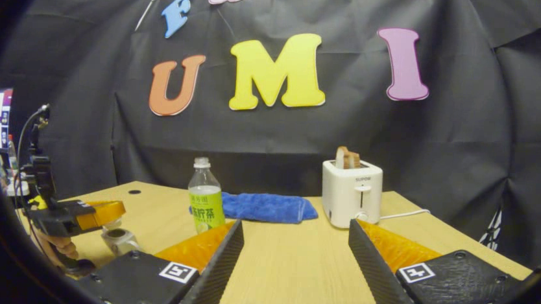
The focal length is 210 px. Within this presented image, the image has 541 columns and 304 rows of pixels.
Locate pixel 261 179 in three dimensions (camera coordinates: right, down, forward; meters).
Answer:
(-0.035, 0.113, 0.737)

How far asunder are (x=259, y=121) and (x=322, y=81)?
265 millimetres

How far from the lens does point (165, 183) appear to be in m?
0.883

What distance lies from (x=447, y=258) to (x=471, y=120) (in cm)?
69.7

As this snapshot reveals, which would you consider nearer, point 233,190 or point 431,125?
point 431,125

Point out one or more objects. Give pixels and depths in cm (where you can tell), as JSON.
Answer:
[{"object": "stand", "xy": [37, 152]}, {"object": "bottle", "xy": [205, 196], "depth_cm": 34.4}, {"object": "small glass vessel", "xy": [119, 240]}, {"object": "screen", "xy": [0, 120]}]

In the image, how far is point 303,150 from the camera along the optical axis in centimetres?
67.5

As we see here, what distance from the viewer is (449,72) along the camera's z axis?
45.1 cm

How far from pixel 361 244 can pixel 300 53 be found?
71.7 centimetres

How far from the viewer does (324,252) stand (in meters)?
0.358

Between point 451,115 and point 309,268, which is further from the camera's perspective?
point 451,115

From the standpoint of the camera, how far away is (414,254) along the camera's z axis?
82mm

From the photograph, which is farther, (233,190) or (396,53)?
(233,190)

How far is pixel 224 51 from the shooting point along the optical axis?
30.52 inches

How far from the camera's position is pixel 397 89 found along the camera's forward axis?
0.529 m

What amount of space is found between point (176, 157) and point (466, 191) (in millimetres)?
1134

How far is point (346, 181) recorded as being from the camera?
0.422 metres

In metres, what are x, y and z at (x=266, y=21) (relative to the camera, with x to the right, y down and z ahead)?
(-0.035, -0.605, 0.701)
